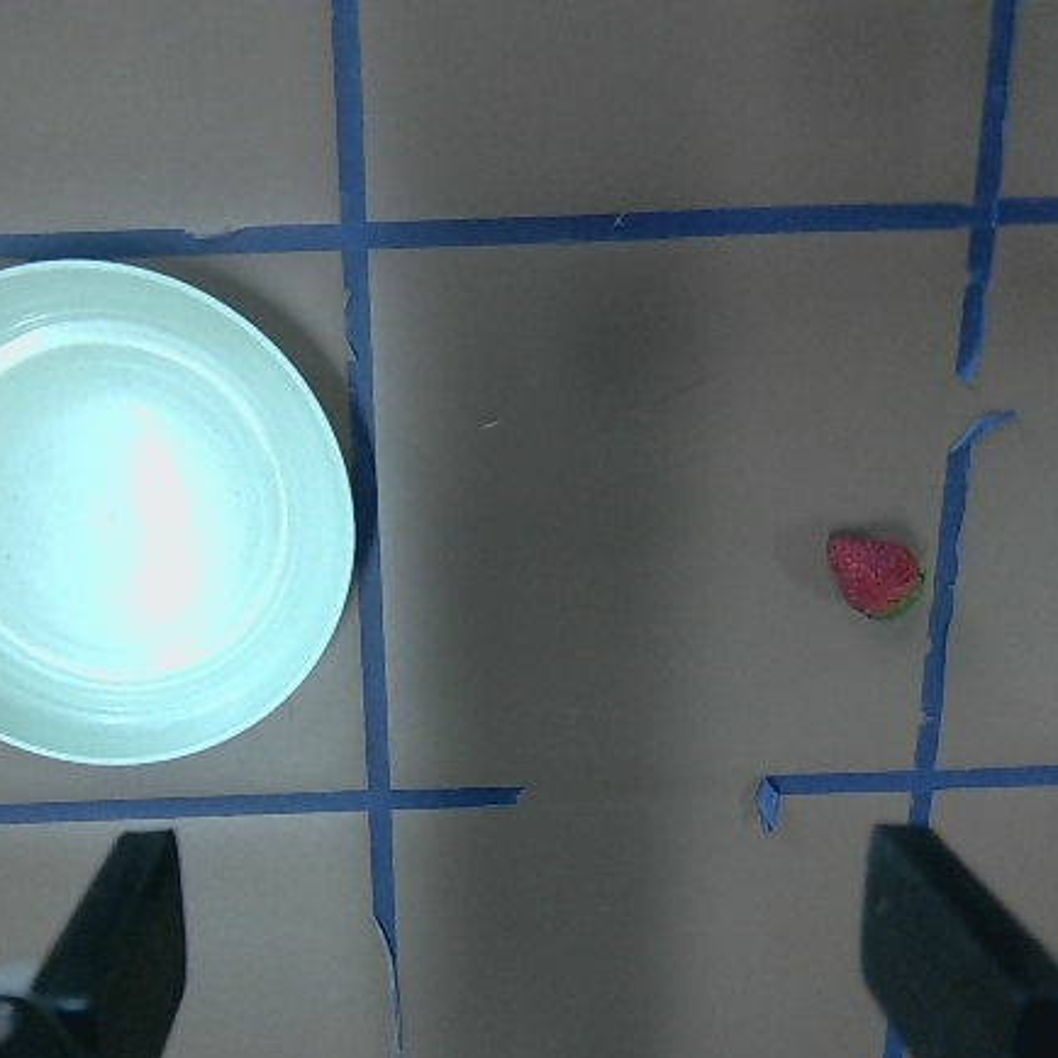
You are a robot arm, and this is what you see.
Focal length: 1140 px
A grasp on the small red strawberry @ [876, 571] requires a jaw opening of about 1.4 inches.
